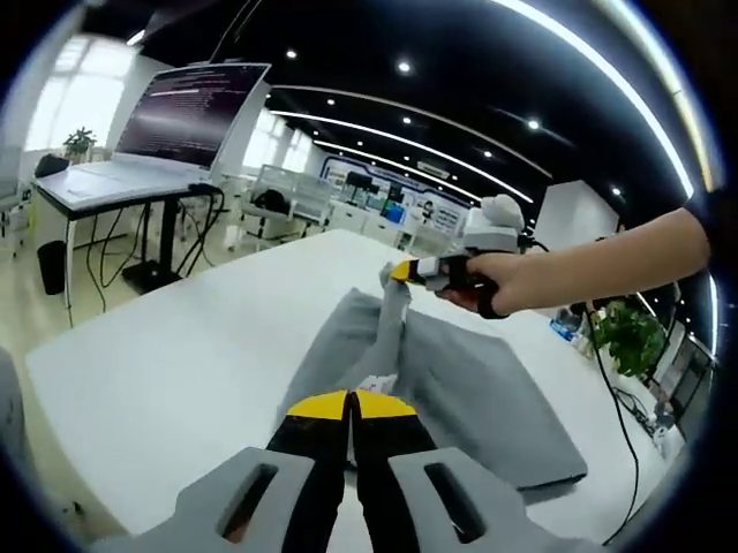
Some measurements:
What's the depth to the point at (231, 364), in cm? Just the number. 19.0
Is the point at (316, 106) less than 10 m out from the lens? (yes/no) Yes.
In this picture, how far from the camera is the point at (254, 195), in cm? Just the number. 244.0
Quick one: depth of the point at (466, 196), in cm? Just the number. 546.5
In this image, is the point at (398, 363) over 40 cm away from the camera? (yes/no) No.
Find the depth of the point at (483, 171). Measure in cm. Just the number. 468.6
